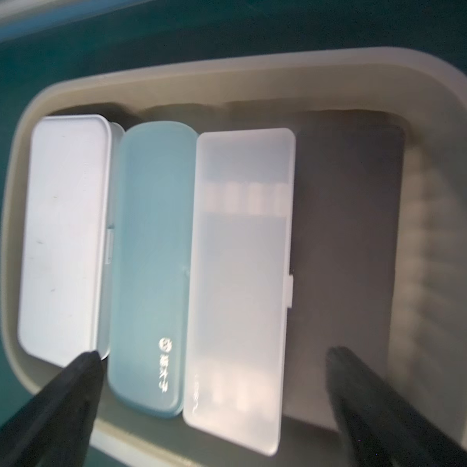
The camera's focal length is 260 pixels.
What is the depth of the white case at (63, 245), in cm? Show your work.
Real size ≈ 19.6 cm
Edges: (50, 362), (79, 116)
Size in pixels = √((79 - 50)² + (362 - 116)²) = 248 px
Depth = focal length · real size / size in pixels = 260 · 19.6 / 248 = 20.5 cm
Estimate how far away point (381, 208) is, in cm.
16.6
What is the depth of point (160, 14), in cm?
25.8
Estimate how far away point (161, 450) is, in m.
0.19
